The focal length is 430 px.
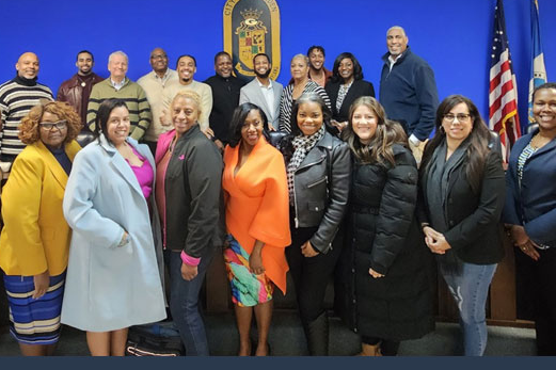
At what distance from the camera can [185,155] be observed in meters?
2.04

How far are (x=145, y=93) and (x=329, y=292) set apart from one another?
240 cm

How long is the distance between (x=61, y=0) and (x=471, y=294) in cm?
518

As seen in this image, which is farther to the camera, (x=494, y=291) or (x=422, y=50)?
(x=422, y=50)

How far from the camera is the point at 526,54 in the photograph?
16.4 ft

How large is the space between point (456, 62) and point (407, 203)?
3.60 meters

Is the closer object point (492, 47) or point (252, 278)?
point (252, 278)

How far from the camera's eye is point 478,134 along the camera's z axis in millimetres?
2026

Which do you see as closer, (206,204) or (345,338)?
(206,204)

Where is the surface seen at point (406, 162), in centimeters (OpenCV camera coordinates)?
(60, -11, 205)

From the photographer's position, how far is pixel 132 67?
196 inches

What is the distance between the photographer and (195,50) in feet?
16.2

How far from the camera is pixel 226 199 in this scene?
223 centimetres

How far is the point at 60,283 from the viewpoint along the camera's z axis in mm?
2096

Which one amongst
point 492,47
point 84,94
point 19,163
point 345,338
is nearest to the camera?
point 19,163

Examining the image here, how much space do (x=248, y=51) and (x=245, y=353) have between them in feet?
11.6

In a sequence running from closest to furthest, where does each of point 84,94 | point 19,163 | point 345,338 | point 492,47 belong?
point 19,163 < point 345,338 < point 84,94 < point 492,47

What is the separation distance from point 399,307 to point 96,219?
1494mm

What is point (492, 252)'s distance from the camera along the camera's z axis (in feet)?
6.79

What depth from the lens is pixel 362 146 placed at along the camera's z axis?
7.00 feet

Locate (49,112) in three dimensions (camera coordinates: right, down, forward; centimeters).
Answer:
(-107, -34, 197)

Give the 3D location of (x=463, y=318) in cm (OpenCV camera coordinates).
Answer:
(91, 66, 218)

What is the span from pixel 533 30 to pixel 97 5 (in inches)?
195
